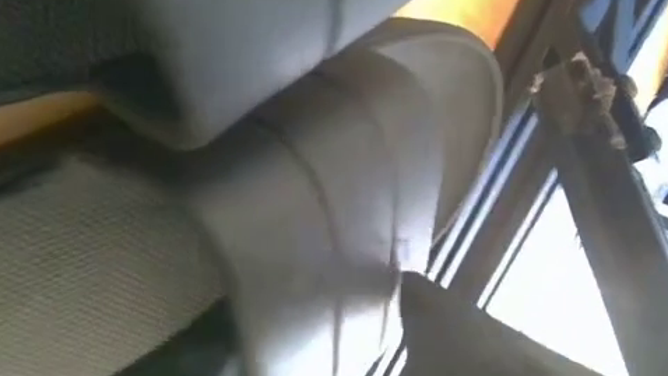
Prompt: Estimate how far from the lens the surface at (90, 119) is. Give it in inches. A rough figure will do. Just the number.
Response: 4

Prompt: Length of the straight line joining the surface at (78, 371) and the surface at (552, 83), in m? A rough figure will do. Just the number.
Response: 0.17

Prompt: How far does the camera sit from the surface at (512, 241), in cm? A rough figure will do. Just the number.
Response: 22

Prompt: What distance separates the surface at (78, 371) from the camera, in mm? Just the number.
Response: 99

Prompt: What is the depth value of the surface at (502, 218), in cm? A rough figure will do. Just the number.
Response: 21

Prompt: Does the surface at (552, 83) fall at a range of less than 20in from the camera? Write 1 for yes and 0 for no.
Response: 1

